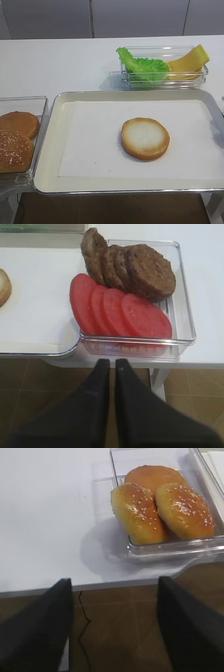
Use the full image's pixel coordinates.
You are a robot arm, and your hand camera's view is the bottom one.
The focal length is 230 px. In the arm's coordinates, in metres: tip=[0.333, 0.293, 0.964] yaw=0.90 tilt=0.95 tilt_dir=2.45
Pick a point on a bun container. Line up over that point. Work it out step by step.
Bun container: pixel (182, 548)
Spot straight below the gripper: (108, 650)
Gap right in the picture ≈ 0.083 m
Gap up in the picture ≈ 0.099 m
Picture right, in the arm's axes = (cos(yaw), sin(yaw)) = (cos(0.90), sin(0.90)) = (0.622, 0.783)
Picture up, in the arm's axes = (-sin(yaw), cos(yaw)) = (-0.783, 0.622)
Move = gap right × picture right + gap up × picture up = 0.083 × (0.622, 0.783) + 0.099 × (-0.783, 0.622) = (-0.026, 0.127) m
New position = tip + move = (0.333, 0.293) + (-0.026, 0.127) = (0.307, 0.420) m
Distance to move = √((-0.026)² + 0.127²) = 0.130 m
Lined up already (within 0.02 m)? 0.130 ≥ 0.02, so no
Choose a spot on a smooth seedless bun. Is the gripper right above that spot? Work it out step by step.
Smooth seedless bun: pixel (154, 477)
Spot straight below the gripper: (108, 650)
Gap right in the picture ≈ 0.066 m
Gap up in the picture ≈ 0.224 m
Picture right, in the arm's axes = (cos(yaw), sin(yaw)) = (cos(0.90), sin(0.90)) = (0.622, 0.783)
Picture up, in the arm's axes = (-sin(yaw), cos(yaw)) = (-0.783, 0.622)
Move = gap right × picture right + gap up × picture up = 0.066 × (0.622, 0.783) + 0.224 × (-0.783, 0.622) = (-0.134, 0.191) m
New position = tip + move = (0.333, 0.293) + (-0.134, 0.191) = (0.199, 0.484) m
Distance to move = √((-0.134)² + 0.191²) = 0.233 m
Lined up (within 0.02 m)? 0.233 ≥ 0.02, so no
